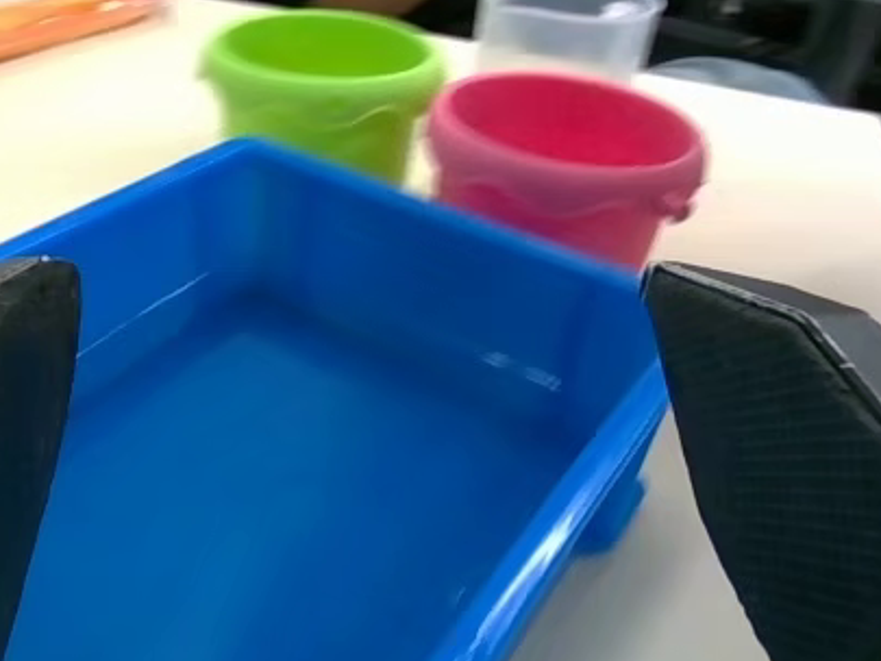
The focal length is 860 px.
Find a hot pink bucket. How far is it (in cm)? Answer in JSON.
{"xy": [614, 175], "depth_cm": 30.5}
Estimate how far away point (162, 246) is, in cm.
31.2
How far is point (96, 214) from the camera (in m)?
0.285
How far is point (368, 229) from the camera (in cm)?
31.2
